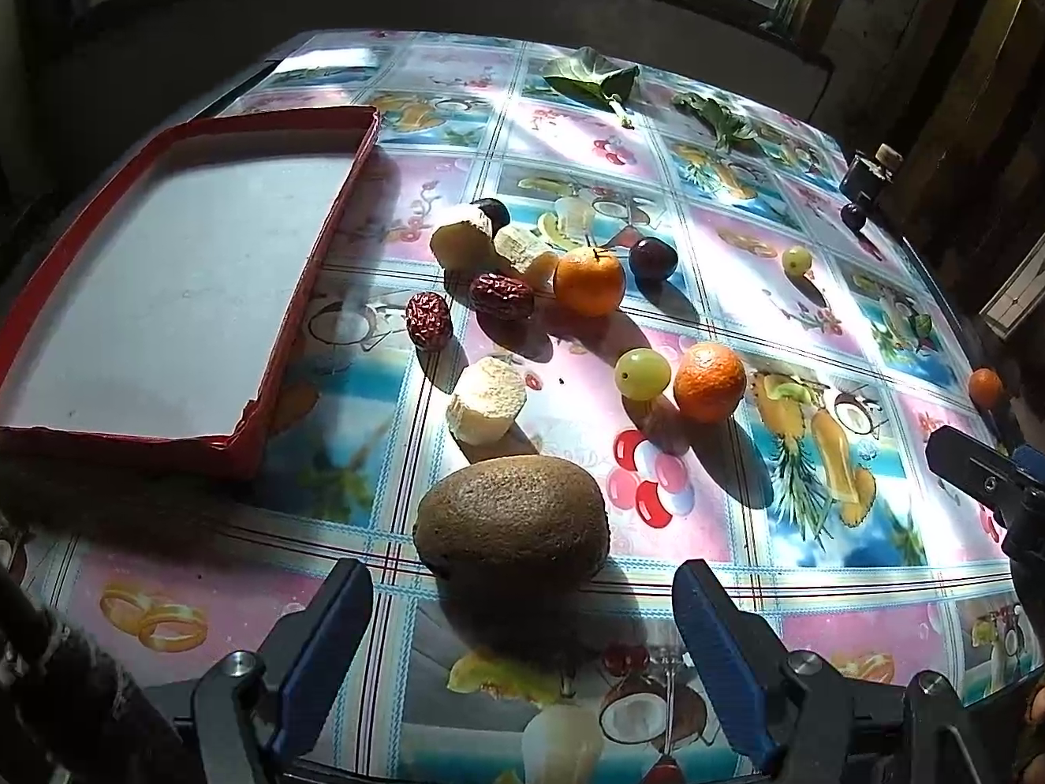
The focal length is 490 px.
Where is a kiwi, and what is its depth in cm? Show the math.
Location: (520, 523)
Edges: (416, 524), (607, 524)
Apparent span = 607 - 416 = 191 px
True span ~ 5.8 cm
Depth = focal length * true span / apparent span = 490 * 5.8 / 191 = 14.9 cm
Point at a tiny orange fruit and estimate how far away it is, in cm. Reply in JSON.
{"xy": [709, 384], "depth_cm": 18.8}
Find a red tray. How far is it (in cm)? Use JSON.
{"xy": [143, 345], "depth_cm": 18.6}
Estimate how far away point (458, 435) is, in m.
0.19
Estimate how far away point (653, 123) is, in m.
0.42
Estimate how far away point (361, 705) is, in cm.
13.1
